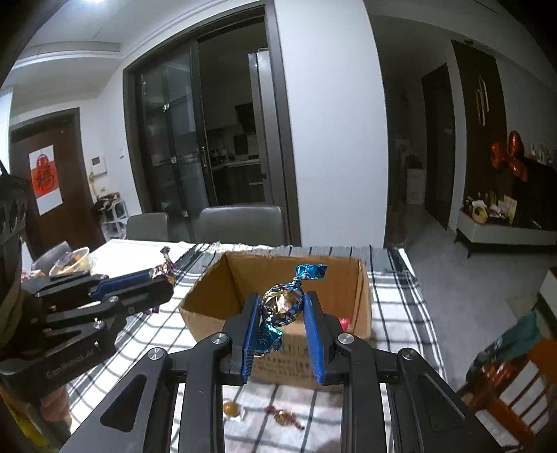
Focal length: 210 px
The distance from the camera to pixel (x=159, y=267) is 14.2 cm.
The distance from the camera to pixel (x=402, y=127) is 271.1 cm.
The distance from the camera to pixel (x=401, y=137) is 279.0 cm.
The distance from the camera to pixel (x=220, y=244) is 74.7 cm.
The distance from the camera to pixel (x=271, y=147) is 146.1 cm.
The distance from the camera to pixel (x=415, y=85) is 218.6 cm.
